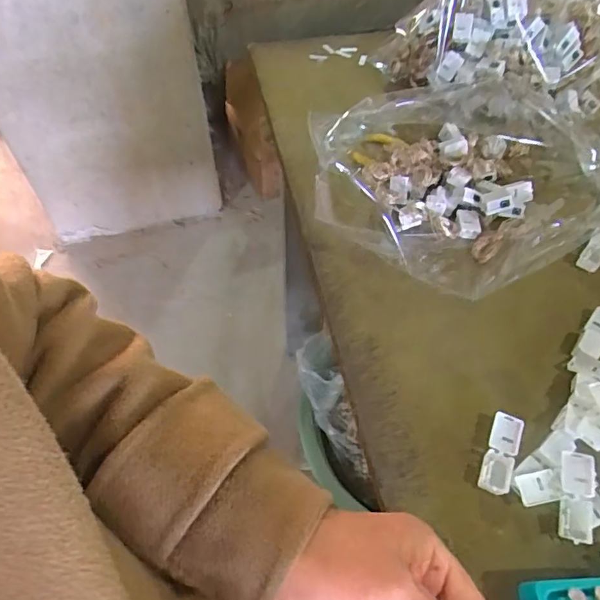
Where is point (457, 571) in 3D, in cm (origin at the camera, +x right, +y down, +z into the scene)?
(7.8, 13.5, 25.5)

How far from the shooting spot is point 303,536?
230 millimetres

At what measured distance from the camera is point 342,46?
643 mm

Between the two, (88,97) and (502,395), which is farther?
(88,97)

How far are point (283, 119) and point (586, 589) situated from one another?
493 mm

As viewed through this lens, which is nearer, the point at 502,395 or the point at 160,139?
the point at 502,395

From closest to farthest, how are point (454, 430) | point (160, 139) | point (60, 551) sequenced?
point (60, 551), point (454, 430), point (160, 139)

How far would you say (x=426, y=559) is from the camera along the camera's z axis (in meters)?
0.251

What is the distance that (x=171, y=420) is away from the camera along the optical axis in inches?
10.40

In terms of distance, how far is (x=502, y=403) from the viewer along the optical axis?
15.05 inches

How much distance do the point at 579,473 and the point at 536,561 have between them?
6.3 cm

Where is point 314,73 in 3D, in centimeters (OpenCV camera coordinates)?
(1.8, -29.4, 63.8)

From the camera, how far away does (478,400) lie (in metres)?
0.384

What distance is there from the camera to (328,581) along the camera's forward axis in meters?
0.226

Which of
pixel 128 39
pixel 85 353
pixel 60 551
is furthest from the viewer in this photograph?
pixel 128 39

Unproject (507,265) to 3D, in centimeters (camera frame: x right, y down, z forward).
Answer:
(18.1, -3.1, 43.7)

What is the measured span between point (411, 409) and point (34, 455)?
10.92 inches

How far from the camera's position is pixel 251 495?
0.810 feet

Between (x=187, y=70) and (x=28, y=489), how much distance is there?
101.1 cm

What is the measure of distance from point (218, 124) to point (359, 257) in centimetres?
112.3

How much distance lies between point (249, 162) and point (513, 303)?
3.505ft

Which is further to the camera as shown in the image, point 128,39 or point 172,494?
point 128,39

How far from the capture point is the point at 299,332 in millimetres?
1065
